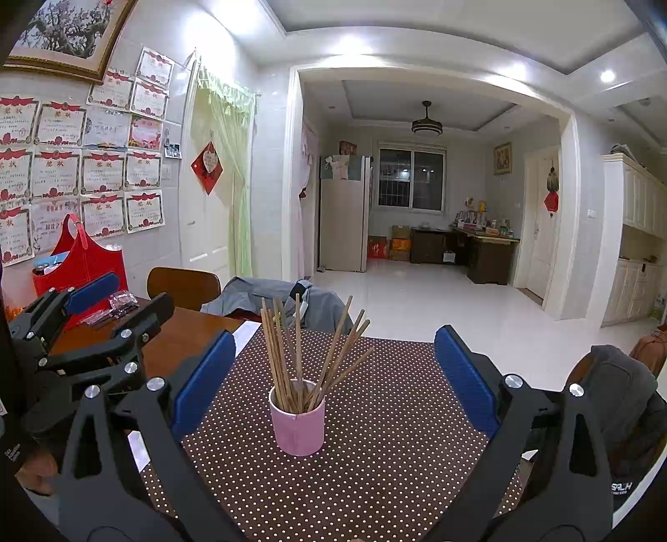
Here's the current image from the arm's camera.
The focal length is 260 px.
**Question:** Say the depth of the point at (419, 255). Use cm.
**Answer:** About 442 centimetres

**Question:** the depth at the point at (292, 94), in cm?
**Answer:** About 206 centimetres

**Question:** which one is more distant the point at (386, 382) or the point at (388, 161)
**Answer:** The point at (388, 161)

